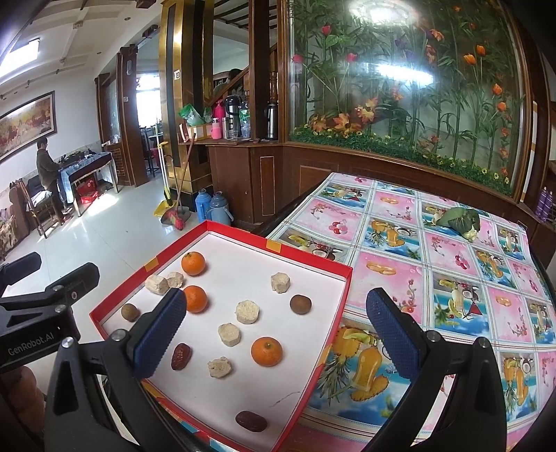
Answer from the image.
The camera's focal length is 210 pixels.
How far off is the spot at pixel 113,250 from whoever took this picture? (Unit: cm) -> 157.1 centimetres.
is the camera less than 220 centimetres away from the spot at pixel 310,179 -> Yes.
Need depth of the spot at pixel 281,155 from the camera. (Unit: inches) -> 58.7 inches.
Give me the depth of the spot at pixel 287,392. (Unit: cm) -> 16.6 centimetres.
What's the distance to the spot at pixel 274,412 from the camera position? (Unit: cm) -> 14.6 centimetres.
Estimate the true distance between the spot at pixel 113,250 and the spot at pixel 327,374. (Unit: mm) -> 2088 millimetres.
